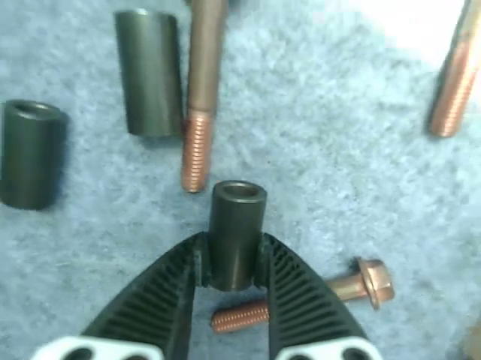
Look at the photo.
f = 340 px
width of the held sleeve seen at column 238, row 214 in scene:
0.017 meters
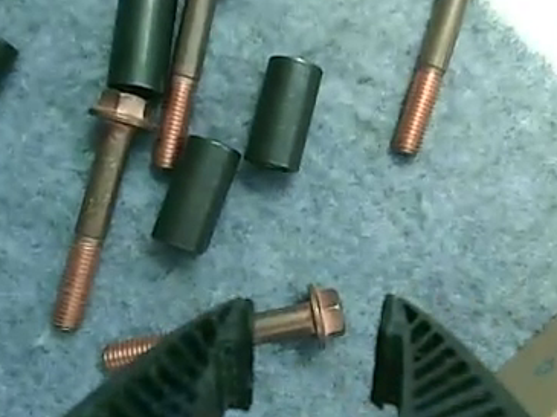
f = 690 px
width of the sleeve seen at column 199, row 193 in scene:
0.018 meters
